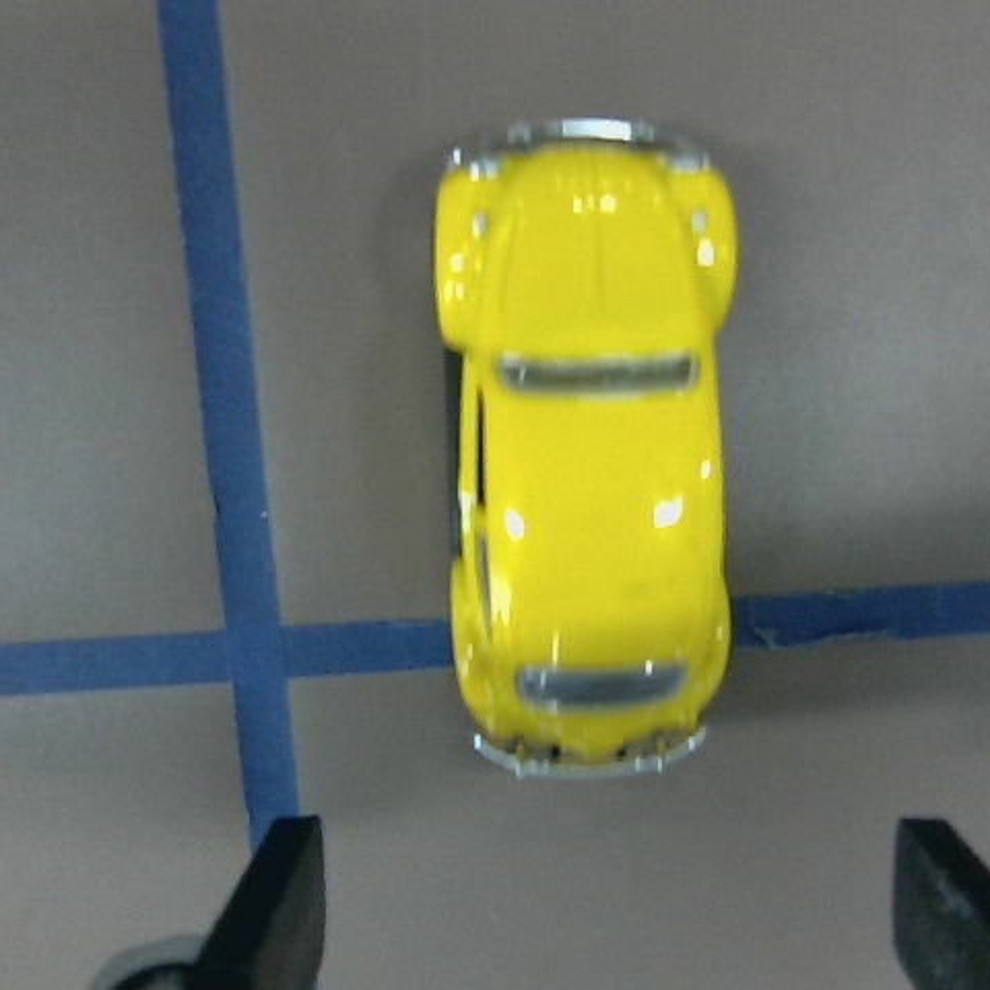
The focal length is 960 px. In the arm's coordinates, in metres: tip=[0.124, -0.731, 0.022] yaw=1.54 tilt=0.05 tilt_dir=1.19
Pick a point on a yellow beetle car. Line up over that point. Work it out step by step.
Yellow beetle car: pixel (586, 232)
Where the gripper would land: (590, 785)
Offset right in the picture ≈ -0.003 m
Offset up in the picture ≈ 0.097 m
Picture right, in the arm's axes = (cos(yaw), sin(yaw)) = (cos(1.54), sin(1.54)) = (0.031, 1.000)
Picture up, in the arm's axes = (-sin(yaw), cos(yaw)) = (-1.000, 0.031)
Move = offset right × picture right + offset up × picture up = -0.003 × (0.031, 1.000) + 0.097 × (-1.000, 0.031) = (-0.097, 0.000) m
Target = tip + move = (0.124, -0.731) + (-0.097, 0.000) = (0.027, -0.731) m
Length of the move = √((-0.097)² + 0.000²) = 0.097 m
Lined up before the move (within 0.02 m)? 0.097 ≥ 0.02, so no
